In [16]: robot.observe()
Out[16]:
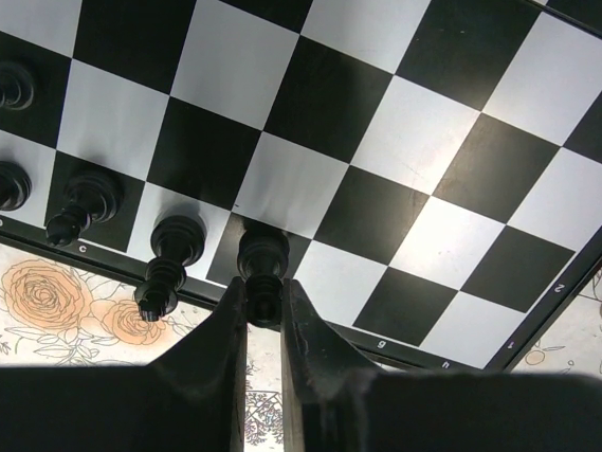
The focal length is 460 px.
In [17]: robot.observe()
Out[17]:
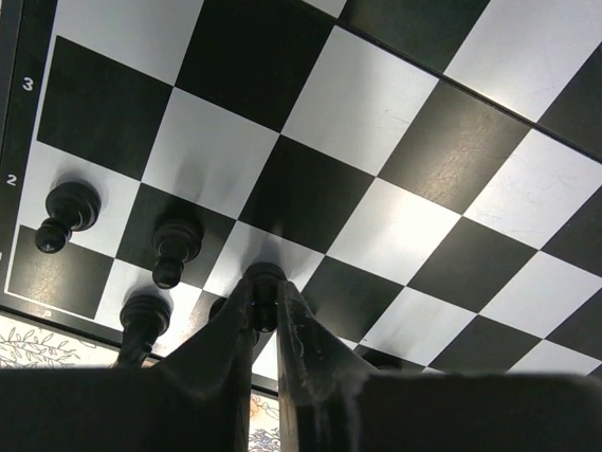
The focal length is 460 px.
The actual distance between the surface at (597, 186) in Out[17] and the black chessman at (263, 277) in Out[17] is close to 10.6 centimeters.
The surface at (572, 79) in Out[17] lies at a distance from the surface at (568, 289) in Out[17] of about 7.6 centimeters.
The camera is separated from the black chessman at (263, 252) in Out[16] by 16.1 centimeters.
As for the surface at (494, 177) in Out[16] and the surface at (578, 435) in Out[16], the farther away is the surface at (494, 177) in Out[16].
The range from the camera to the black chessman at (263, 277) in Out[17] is 14.9 centimeters.
